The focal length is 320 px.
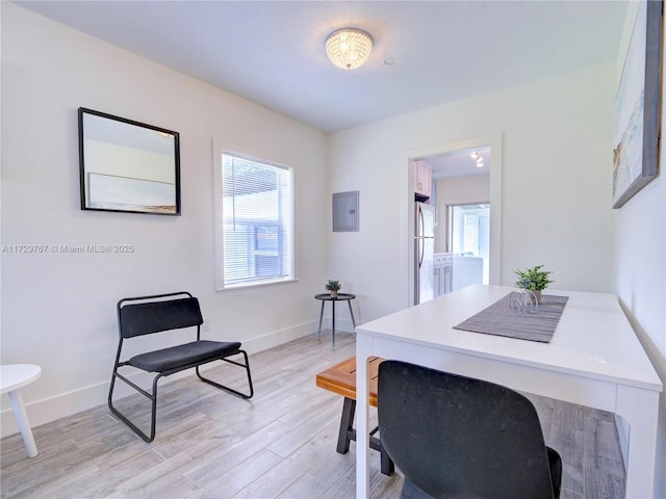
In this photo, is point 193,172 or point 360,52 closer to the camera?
point 360,52

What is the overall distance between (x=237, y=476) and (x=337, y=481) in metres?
0.49

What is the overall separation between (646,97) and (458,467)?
56.5 inches

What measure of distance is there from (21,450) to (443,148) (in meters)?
3.84

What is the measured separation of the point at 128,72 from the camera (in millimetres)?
2367

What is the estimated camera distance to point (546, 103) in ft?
9.07

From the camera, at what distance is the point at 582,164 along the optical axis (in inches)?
104

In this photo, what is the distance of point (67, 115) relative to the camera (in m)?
2.10

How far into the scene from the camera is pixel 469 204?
249 inches

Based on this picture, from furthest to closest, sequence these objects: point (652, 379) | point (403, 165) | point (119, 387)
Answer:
1. point (403, 165)
2. point (119, 387)
3. point (652, 379)

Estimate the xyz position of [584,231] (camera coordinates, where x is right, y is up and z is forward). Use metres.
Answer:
(2.06, 0.15, 2.65)

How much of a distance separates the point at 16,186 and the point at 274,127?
87.3 inches

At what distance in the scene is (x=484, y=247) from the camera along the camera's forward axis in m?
7.30

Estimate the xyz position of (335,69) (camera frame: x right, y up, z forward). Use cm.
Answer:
(2, 143, 257)

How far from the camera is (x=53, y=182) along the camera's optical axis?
6.71ft

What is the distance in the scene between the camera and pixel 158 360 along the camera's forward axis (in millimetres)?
2014

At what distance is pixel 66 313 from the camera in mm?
2109

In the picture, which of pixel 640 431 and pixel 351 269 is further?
pixel 351 269

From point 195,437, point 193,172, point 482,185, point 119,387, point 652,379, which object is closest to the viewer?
point 652,379

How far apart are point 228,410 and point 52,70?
97.0 inches

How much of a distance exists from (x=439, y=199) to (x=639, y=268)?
5.31 meters

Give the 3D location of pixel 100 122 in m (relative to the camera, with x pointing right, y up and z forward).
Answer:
(-1.59, 0.87, 2.21)

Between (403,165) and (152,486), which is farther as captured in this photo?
(403,165)
